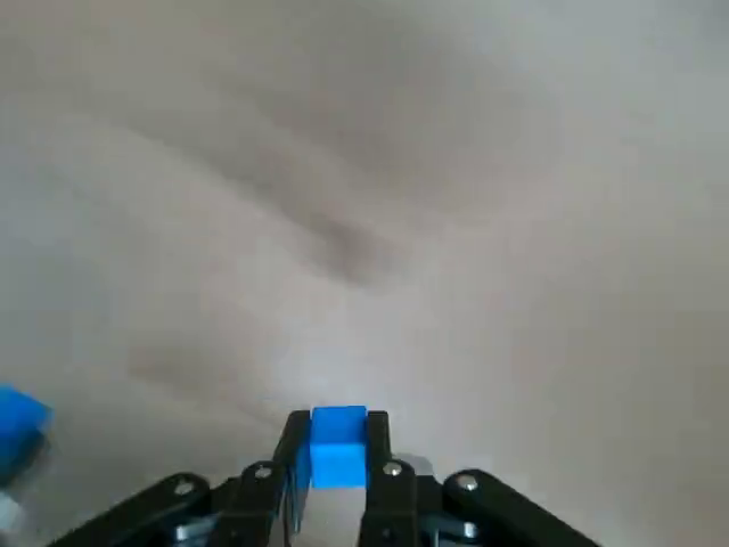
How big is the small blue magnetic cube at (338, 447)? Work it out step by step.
True span ≈ 2.4 cm
Endpoints: (338, 407), (338, 487)
Span in pixels = 487 − 407 = 80 px
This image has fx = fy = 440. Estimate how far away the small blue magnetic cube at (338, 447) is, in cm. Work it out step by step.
Distance from the camera = focal length × true span / span in pixels = 440 × 2.4 / 80 = 13.2 cm
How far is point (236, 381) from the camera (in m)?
0.247
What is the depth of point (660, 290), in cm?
24.5
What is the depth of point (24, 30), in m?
0.201
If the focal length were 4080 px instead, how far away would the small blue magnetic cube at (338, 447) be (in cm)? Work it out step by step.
Distance from the camera = focal length × true span / span in pixels = 4080 × 2.4 / 80 = 122.4 cm
